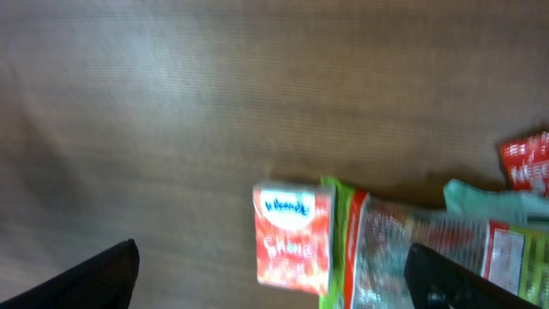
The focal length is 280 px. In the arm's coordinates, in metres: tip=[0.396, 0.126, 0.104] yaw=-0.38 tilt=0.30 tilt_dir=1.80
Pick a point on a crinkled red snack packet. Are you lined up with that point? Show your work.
Crinkled red snack packet: at (525, 154)
Spot straight below the gripper: (299, 173)
Offset right in the image: about 0.138 m
Offset up in the image: about 0.021 m
Image right, in the arm's axes = (cos(yaw), sin(yaw)) = (cos(-0.38), sin(-0.38)) = (0.929, -0.371)
Image up, in the arm's axes = (-sin(yaw), cos(yaw)) = (0.371, 0.929)
Move = offset right * image right + offset up * image up = 0.138 * (0.929, -0.371) + 0.021 * (0.371, 0.929) = (0.136, -0.032) m
New position = tip + move = (0.396, 0.126) + (0.136, -0.032) = (0.532, 0.094) m
Distance to move = sqrt(0.136^2 + (-0.032)^2) = 0.140 m
Lined up (within 0.02 m)? 0.140 >= 0.02, so no
